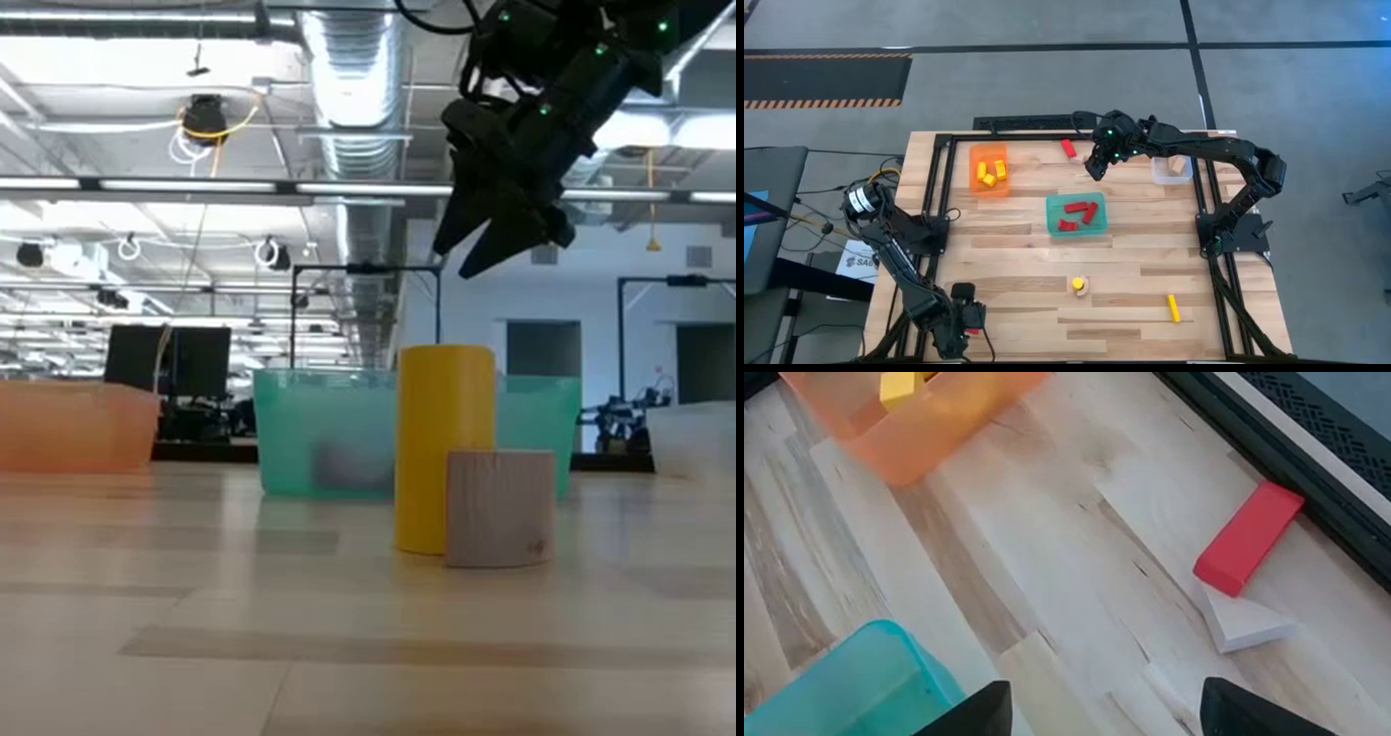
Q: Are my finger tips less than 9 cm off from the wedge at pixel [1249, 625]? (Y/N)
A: N
